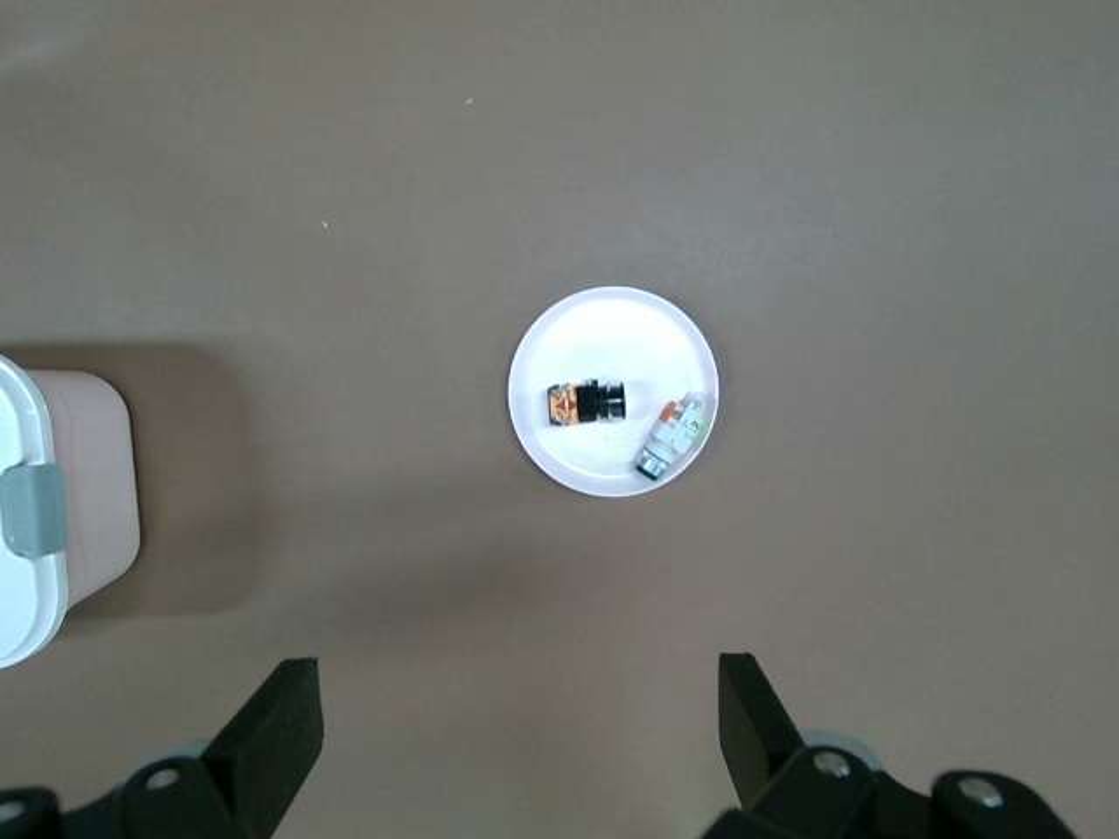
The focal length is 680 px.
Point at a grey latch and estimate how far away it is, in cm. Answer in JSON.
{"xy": [32, 502], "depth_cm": 47.0}
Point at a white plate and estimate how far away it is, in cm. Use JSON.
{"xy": [626, 336], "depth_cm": 60.5}
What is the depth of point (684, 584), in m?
0.629
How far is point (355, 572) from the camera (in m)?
0.632
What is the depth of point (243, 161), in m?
0.597
